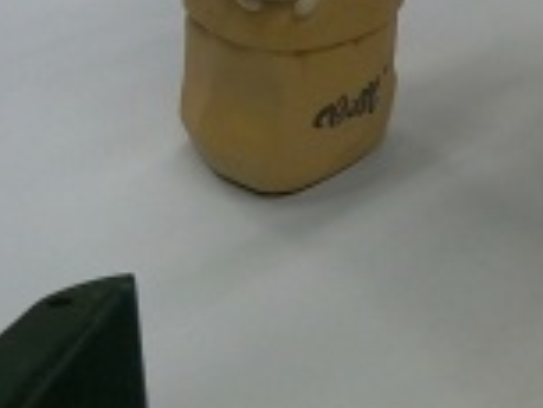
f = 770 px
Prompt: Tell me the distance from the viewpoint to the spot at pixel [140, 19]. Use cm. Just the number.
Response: 40.0

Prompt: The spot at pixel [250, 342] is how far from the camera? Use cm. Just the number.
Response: 24.1

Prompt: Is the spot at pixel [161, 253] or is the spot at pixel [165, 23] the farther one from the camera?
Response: spot at pixel [165, 23]

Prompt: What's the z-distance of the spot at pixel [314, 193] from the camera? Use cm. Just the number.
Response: 29.6

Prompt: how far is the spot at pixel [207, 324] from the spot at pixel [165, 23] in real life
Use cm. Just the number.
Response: 20.0

